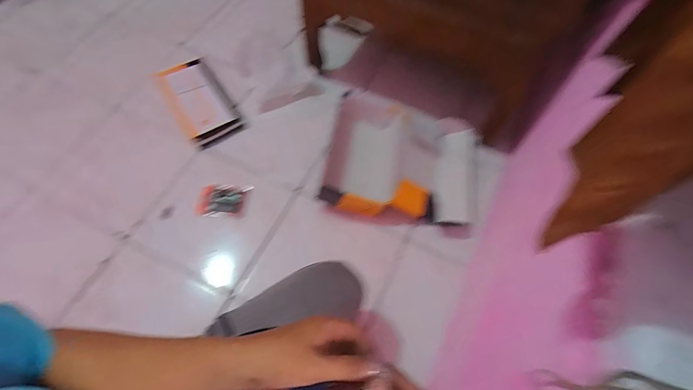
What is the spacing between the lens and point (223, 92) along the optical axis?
1077 millimetres

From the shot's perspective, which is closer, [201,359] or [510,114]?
[201,359]

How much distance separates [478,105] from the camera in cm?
104.0

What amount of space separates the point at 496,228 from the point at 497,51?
43.8 cm

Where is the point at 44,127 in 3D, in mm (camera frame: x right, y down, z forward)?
(-943, -209, 1130)

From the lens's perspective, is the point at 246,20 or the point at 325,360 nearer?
the point at 325,360

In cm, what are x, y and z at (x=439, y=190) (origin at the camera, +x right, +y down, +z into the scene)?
(23.2, -1.0, 90.0)

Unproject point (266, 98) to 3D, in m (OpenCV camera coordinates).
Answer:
(-0.236, -0.283, 1.066)

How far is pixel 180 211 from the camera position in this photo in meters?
0.903

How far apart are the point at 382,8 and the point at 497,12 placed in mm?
273

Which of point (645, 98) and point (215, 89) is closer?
point (645, 98)

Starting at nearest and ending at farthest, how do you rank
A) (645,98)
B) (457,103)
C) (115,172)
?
1. (645,98)
2. (115,172)
3. (457,103)

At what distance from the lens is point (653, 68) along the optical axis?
0.589ft

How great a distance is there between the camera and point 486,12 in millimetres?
812

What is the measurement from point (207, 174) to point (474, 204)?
69.1cm

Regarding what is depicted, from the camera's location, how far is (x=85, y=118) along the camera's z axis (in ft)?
3.645

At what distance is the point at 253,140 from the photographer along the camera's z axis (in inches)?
40.14

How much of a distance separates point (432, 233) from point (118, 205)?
2.553 feet

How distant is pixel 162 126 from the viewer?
991mm

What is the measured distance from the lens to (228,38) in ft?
3.750

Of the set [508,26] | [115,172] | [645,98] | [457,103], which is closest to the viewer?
[645,98]

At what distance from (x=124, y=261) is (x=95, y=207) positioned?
0.159m

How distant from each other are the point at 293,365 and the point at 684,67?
1.113 ft
